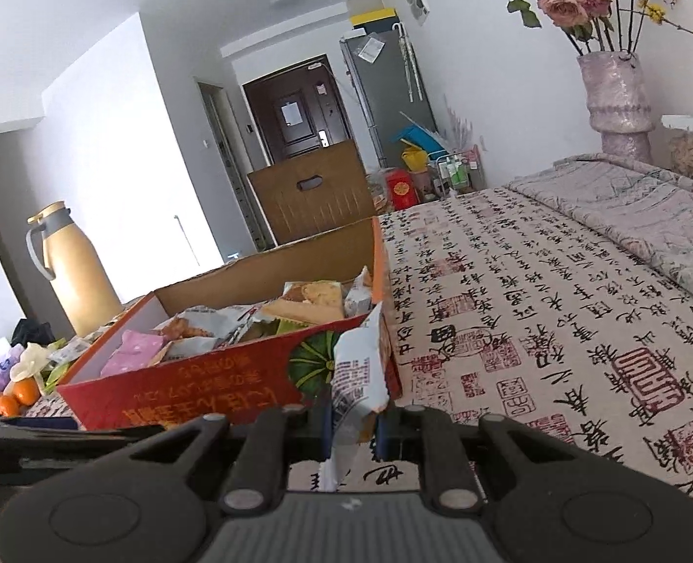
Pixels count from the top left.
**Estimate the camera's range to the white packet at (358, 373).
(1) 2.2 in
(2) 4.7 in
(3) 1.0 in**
2

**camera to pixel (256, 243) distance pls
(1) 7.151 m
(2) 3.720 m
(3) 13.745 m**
2

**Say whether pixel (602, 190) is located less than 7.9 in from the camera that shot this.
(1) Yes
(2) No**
2

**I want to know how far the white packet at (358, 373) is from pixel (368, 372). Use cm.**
0.3 cm

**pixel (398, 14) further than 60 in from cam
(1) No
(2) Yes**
2

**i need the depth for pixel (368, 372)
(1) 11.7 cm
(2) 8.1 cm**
1

